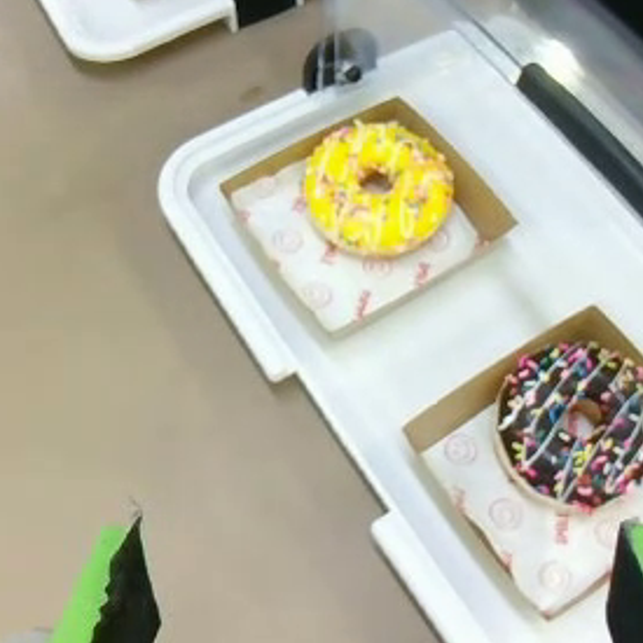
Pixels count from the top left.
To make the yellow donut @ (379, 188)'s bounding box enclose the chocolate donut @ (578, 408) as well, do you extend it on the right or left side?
right
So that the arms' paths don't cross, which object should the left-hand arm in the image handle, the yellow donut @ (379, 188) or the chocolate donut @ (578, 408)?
the yellow donut
